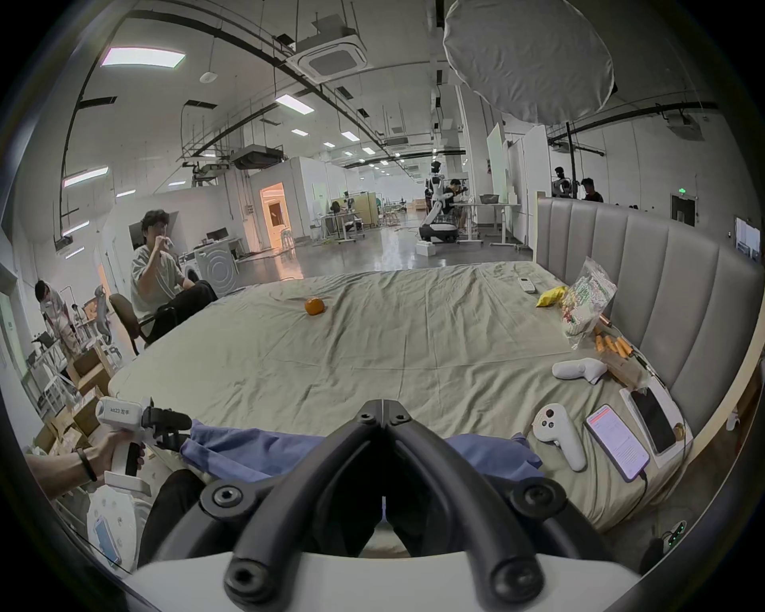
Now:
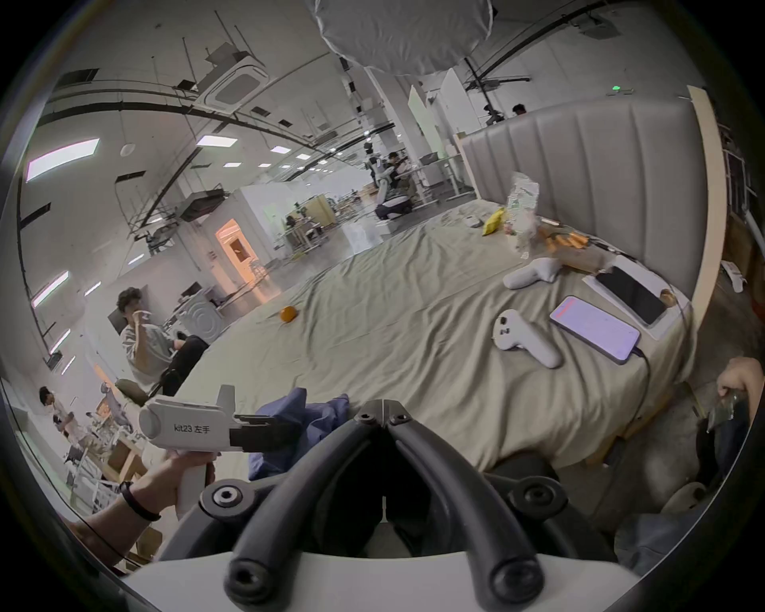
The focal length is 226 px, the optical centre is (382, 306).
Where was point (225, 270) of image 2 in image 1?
[256, 228]
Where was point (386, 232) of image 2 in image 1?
[424, 254]
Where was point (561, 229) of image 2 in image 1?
[610, 329]
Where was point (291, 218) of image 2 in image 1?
[336, 203]
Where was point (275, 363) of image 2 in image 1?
[287, 358]
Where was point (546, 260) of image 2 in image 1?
[596, 362]
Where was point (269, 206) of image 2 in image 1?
[319, 184]
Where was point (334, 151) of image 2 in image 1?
[398, 156]
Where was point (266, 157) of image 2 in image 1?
[334, 138]
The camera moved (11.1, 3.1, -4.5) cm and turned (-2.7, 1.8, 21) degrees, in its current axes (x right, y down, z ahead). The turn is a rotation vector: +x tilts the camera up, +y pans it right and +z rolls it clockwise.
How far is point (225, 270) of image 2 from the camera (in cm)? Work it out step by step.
Same point in image 1: (256, 228)
Lens distortion: too large to triangulate
Estimated depth ≈ 653.2 cm
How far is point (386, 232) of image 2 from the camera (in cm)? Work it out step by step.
Same point in image 1: (424, 254)
Lens distortion: small
Without the rotation = (424, 254) rotated by (2.7, -1.8, -21) degrees = (394, 233)
Shift in x = 394 − 386 = 8 px, too small to triangulate
Estimated depth ≈ 330.1 cm
